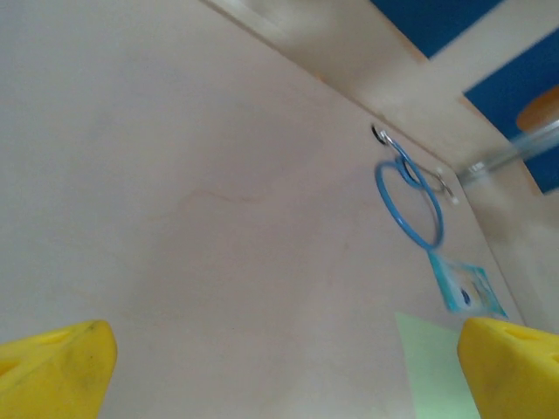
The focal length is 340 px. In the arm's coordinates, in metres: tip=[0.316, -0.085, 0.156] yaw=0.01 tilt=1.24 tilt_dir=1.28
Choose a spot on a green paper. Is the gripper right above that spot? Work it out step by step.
Green paper: at (441, 393)
Going straight down, the gripper lands at: (111, 409)
Error right in the picture ≈ 0.342 m
Error up in the picture ≈ 0.047 m
Picture right, in the arm's axes = (cos(yaw), sin(yaw)) = (cos(0.01), sin(0.01)) = (1.000, 0.010)
Picture up, in the arm's axes = (-sin(yaw), cos(yaw)) = (-0.010, 1.000)
Move = error right × picture right + error up × picture up = 0.342 × (1.000, 0.010) + 0.047 × (-0.010, 1.000) = (0.342, 0.050) m
Goal = tip + move = (0.316, -0.085) + (0.342, 0.050) = (0.658, -0.035) m
Length of the move = √(0.342² + 0.050²) = 0.346 m
Lined up (within 0.02 m)? 0.346 ≥ 0.02, so no
